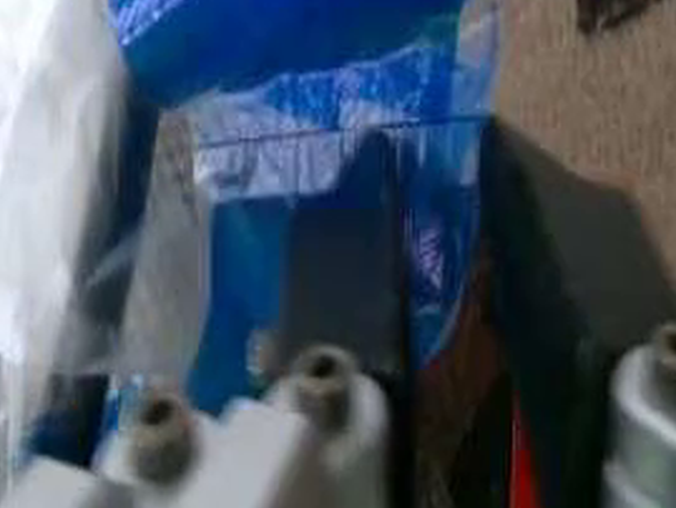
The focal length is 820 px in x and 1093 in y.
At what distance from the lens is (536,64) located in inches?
18.29

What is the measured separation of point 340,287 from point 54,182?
50 millimetres

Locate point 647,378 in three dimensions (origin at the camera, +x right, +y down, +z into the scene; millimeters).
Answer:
(34, 10, 90)

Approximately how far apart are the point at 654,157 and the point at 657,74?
0.107ft

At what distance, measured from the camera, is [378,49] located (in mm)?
122

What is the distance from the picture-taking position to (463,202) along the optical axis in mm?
126

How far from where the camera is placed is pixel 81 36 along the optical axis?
13.0 centimetres

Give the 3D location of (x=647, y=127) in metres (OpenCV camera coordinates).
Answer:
(0.147, -0.046, 0.385)

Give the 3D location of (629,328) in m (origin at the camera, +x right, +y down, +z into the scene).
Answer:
(0.034, 0.006, 0.095)

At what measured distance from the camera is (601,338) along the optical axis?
0.093 metres

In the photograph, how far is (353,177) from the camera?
125 millimetres

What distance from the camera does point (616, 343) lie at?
0.304 feet

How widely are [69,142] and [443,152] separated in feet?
0.190

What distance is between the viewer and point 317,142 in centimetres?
12.5

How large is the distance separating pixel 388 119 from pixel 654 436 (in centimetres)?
5.5

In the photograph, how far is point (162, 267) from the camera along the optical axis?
0.129 m

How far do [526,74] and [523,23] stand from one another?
0.028 metres
